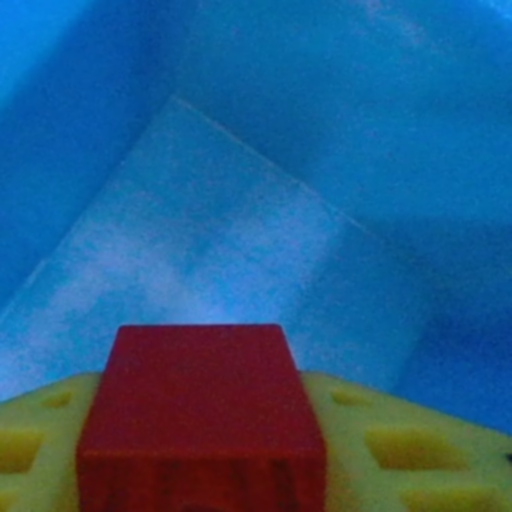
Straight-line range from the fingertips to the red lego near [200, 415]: 2 centimeters.
